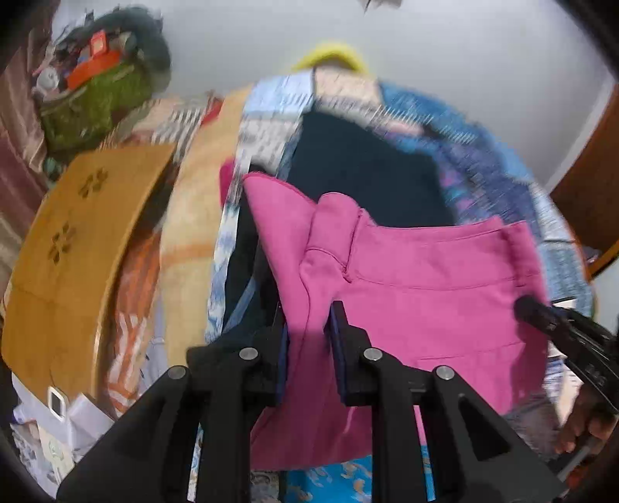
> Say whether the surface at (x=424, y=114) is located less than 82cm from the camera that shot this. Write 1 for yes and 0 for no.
1
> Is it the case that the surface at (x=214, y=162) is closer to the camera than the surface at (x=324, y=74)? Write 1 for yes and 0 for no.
1
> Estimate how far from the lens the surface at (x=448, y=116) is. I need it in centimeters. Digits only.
42.5
